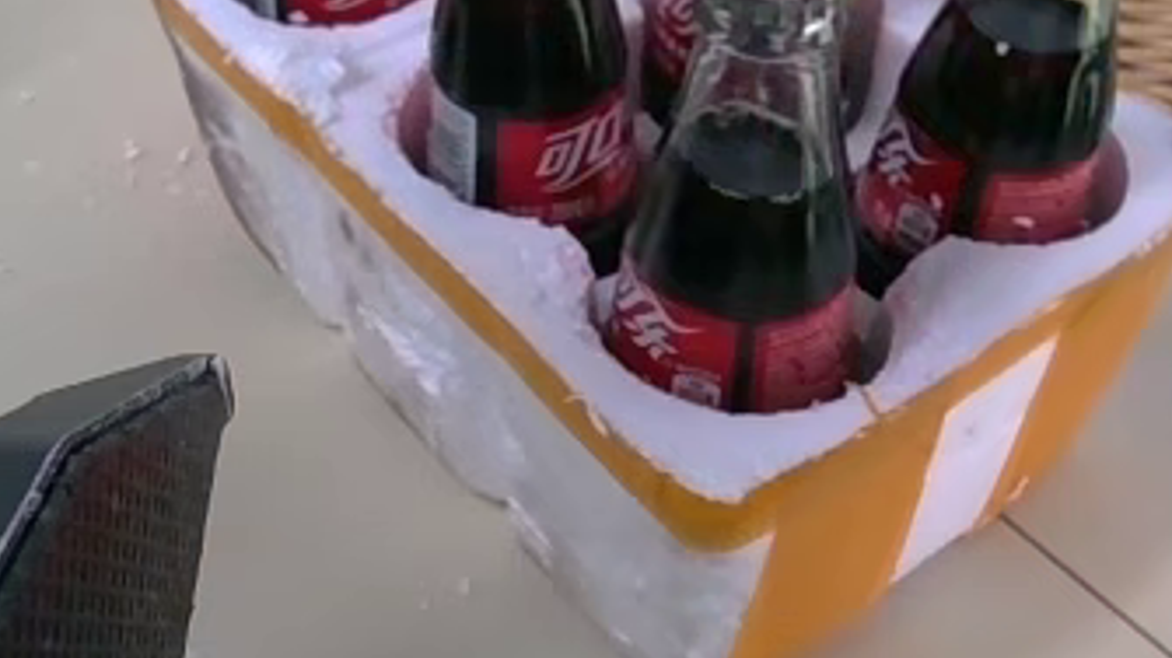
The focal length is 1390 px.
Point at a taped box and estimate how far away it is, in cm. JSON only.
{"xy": [722, 540], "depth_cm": 26.9}
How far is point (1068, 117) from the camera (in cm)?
29.5
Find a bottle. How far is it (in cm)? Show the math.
Position in the image: (995, 152)
Opposite edges: (932, 21), (1113, 96)
Span in the image = √((1113 - 932)² + (96 - 21)²) = 196 px
True span ≈ 4.2 cm
Distance = focal length · true span / span in the image = 1390 · 4.2 / 196 = 29.8 cm
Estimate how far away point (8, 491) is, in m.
0.072
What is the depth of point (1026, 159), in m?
0.299
